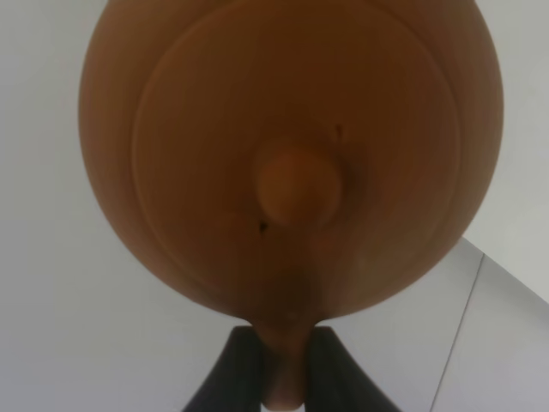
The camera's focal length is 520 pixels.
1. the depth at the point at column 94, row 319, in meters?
Close to 0.302 meters.
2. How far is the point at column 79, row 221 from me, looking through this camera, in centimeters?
The camera is 29.5 centimeters from the point at column 79, row 221.
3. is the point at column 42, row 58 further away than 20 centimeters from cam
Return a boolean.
True
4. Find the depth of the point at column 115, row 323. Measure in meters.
0.307 meters.
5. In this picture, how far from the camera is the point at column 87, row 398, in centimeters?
Roughly 30.8 centimeters.
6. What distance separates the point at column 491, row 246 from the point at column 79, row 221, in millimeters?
Looks like 244 millimeters.
